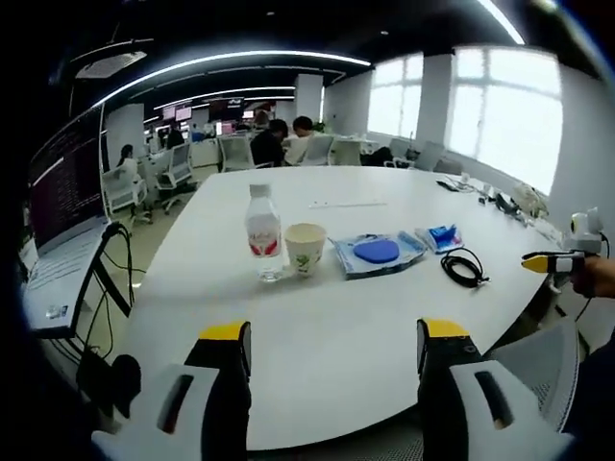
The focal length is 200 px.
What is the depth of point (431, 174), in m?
1.368
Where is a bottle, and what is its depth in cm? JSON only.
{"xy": [261, 216], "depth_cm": 28.8}
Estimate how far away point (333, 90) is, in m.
5.323
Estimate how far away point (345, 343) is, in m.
0.261
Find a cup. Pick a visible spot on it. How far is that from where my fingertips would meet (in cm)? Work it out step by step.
Where the fingertips would meet: at (323, 315), depth ≈ 12.4 cm
Cup: at (306, 235), depth ≈ 36.4 cm
Ahead = object depth − fingertip depth = 36.4 − 12.4 = 24.0 cm
Right of the fingertips ≈ -3.6 cm
Down from the fingertips ≈ -5.3 cm
Total distance = √(ahead² + right² + down²) = √(24.0² + (-3.6)² + (-5.3)²) = 24.8 cm
